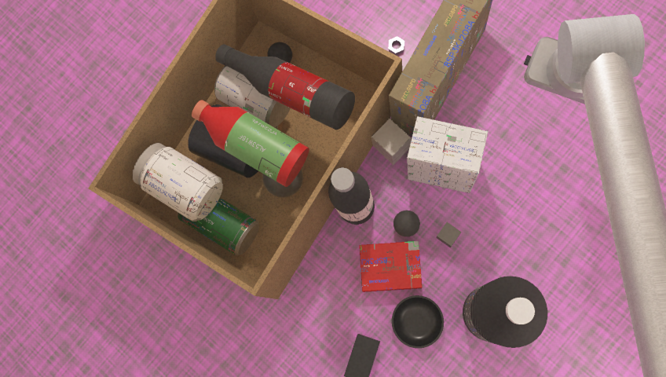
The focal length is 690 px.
<question>In this picture, how far from the camera is the bottle at <292, 86>? A rough figure will do. Answer in a sentence.</question>
<answer>The camera sees the bottle at <292, 86> at a depth of 39 inches.</answer>
<question>Is the gap between the camera and the jar at <177, 181> smaller than 18 inches? (yes/no)</question>
<answer>no</answer>
<question>Where along the depth axis is the block at <391, 141>, counting from the camera? A rough figure will do. Answer in a sentence.</question>
<answer>The block at <391, 141> is at a depth of 43 inches.</answer>
<question>Which is closer to where the photo was taken from, the spot at pixel <353, 207> or the spot at pixel <151, 249>? Answer in a sentence.</question>
<answer>Looking at the spot at pixel <353, 207> and the spot at pixel <151, 249>, what sits nearer the lens is the spot at pixel <353, 207>.</answer>
<question>does the spot at pixel <45, 274> sit further than 20 inches away from the lens
(yes/no)</question>
<answer>yes</answer>
